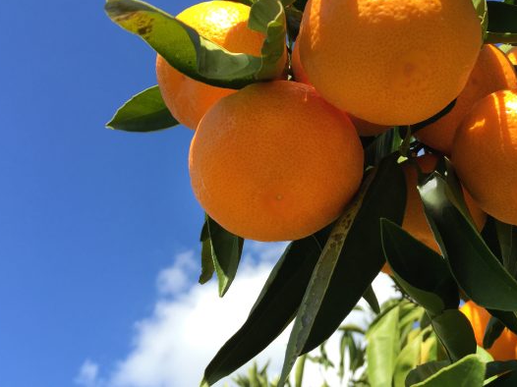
Q: What gripper opening do I need for the green leaf at column 198, row 46?
A) 12mm B) 7mm C) 37mm D) 21mm
A: C)
Q: Q: distance between the green leaf at column 198, row 46 and the orange fruit at column 390, row 36?
A) 38mm B) 73mm C) 20mm D) 139mm
A: B)
Q: Give the depth of the green leaf at column 198, row 46 relative to the camera.
A) 824mm B) 3894mm C) 379mm D) 1791mm
A: C)
